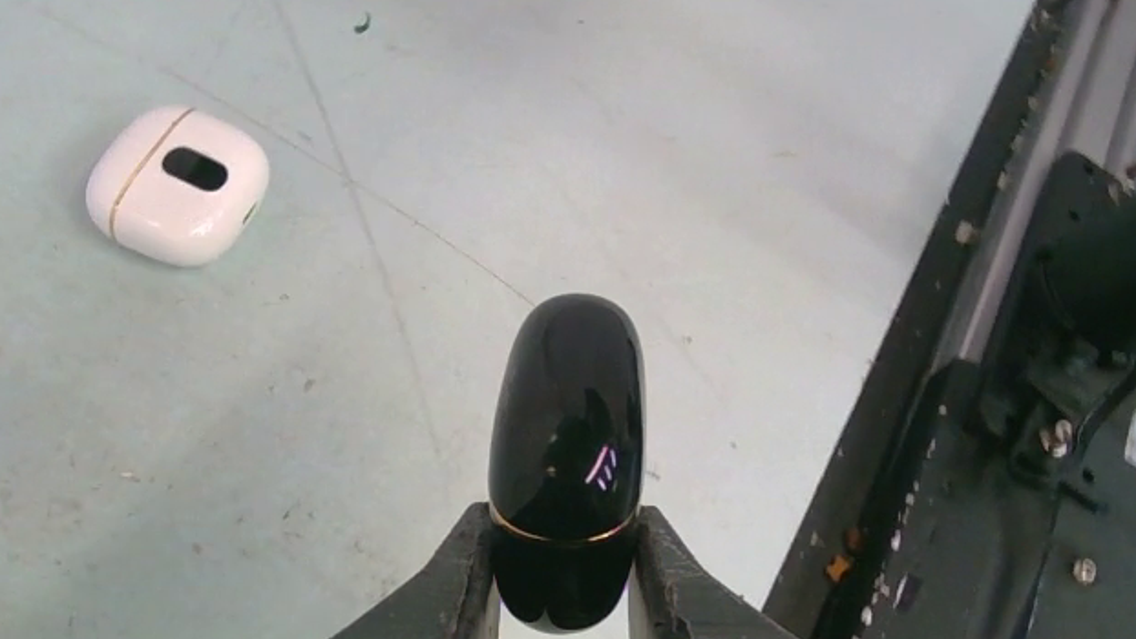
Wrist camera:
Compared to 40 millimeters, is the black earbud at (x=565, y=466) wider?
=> no
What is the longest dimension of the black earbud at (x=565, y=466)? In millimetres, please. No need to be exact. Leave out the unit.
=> 53
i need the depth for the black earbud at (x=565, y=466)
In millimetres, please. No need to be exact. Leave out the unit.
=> 112
